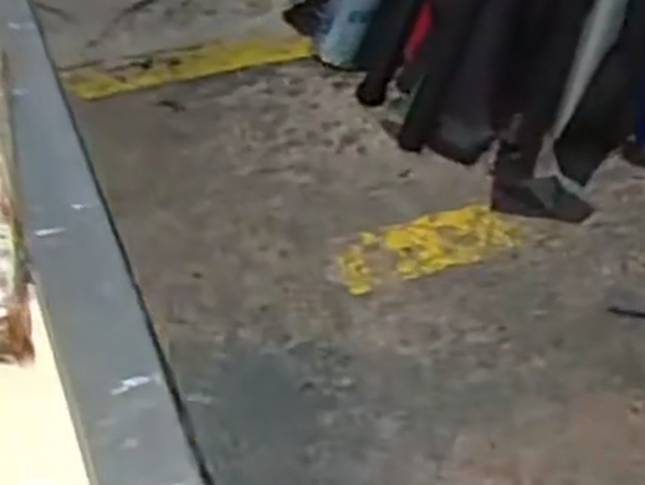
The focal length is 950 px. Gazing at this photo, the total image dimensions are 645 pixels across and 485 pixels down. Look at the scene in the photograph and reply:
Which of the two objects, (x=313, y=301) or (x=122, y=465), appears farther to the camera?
(x=313, y=301)

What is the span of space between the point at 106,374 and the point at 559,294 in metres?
1.34

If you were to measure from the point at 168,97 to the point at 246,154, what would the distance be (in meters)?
0.30

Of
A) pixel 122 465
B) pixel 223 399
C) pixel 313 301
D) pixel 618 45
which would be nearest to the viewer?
pixel 122 465

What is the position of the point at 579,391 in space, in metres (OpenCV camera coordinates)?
(0.421, 0.243, 1.541)

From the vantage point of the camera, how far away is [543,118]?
6.529ft

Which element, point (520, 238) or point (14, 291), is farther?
point (520, 238)

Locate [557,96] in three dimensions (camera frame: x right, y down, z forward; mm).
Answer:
(497, -309, 1962)

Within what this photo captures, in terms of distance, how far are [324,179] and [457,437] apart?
674 millimetres

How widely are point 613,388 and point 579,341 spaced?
0.349ft

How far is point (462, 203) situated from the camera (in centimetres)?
191.3

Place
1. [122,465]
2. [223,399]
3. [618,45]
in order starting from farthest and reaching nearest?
[618,45] > [223,399] > [122,465]

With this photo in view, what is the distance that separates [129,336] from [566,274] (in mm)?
1376

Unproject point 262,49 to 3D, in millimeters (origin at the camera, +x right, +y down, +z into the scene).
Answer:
(-143, -465, 2277)

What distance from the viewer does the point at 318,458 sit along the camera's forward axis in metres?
1.46

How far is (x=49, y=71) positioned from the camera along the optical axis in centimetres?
63.3

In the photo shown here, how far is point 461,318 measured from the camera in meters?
1.67

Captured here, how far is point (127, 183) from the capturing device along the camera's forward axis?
1750 mm

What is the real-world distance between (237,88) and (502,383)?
974mm

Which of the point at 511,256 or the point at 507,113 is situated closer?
the point at 511,256

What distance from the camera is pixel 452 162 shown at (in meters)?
2.00

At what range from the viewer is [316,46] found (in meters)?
2.29

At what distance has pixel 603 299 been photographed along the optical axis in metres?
1.69
